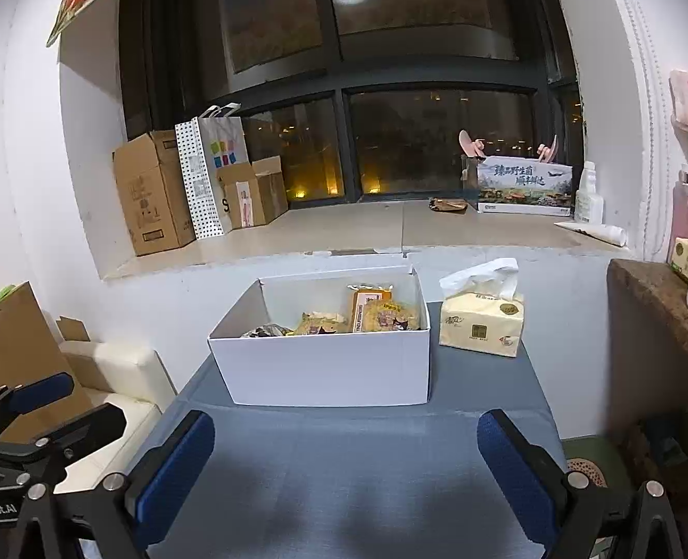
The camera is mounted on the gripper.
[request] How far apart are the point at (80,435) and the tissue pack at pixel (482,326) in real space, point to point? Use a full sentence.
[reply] Measured in 3D, the distance from the point at (80,435) to the tissue pack at pixel (482,326) is 19.3 inches.
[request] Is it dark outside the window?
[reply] Yes, it is dark.
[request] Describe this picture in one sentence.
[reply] A white open box of packaged snacks sits beside a pack of tissues on a table with a grey-blue cover, in front of a window sill holding boxes and bags, with dark gripper parts at the edges of the view.
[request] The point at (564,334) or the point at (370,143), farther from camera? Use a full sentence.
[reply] Of the pair the point at (564,334) and the point at (370,143), the one farther out is the point at (370,143).
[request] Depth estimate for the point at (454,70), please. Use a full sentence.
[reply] Judging by eye, the point at (454,70) is 33.8 inches from the camera.
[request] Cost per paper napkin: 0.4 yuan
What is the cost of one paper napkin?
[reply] One paper napkin costs 0.4 yuan.
